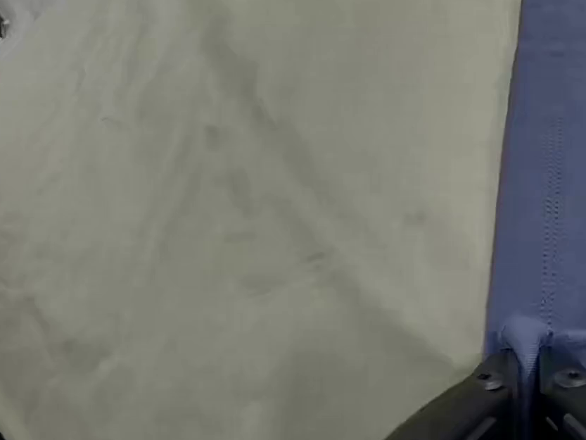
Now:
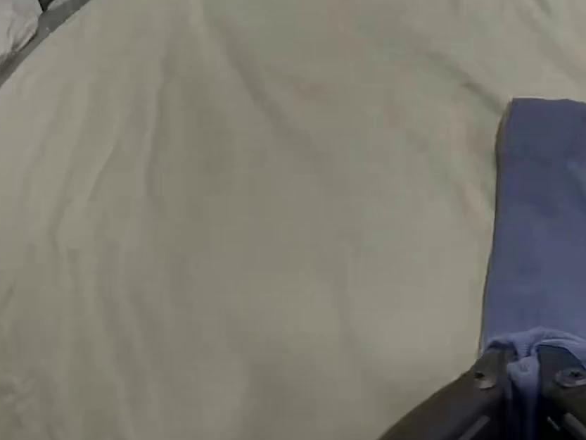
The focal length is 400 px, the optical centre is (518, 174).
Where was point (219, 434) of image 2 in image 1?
[295, 25]
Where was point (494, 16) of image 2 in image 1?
out of view
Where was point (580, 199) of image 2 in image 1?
out of view
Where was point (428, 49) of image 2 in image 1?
out of view
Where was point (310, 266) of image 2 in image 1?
out of view
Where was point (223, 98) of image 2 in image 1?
out of view
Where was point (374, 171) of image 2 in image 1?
out of view
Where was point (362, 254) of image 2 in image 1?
out of view
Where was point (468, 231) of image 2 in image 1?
out of view
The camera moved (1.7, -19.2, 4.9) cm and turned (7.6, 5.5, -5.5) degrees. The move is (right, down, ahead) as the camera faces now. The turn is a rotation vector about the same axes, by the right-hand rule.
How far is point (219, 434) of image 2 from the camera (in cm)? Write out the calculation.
In image 1: (295, 25)
Lens distortion: too large to triangulate
Depth by eye ≈ 13.1 cm
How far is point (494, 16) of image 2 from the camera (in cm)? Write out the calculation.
In image 1: out of view, so can't triangulate
Depth by eye ≈ 39.0 cm
